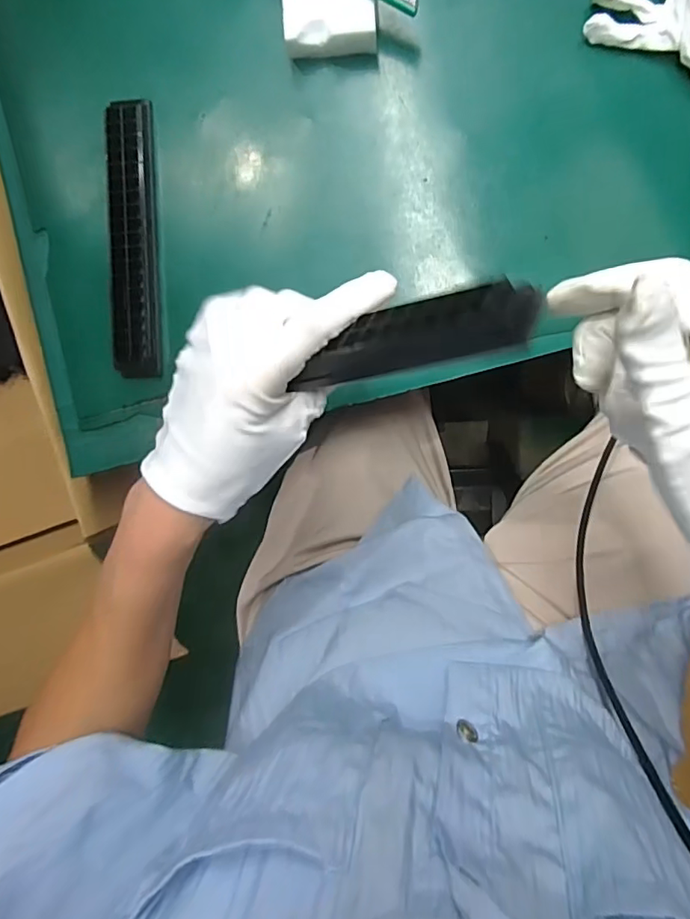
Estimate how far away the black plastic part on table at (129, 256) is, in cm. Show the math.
Endpoints: (129, 99), (137, 379)
Physical span ≈ 22.5 cm
Span in pixels = √((137 - 129)² + (379 - 99)²) = 280 px
Focal length ≈ 530 px
Distance from the camera = focal length × physical span / span in pixels = 530 × 22.5 / 280 = 42.6 cm
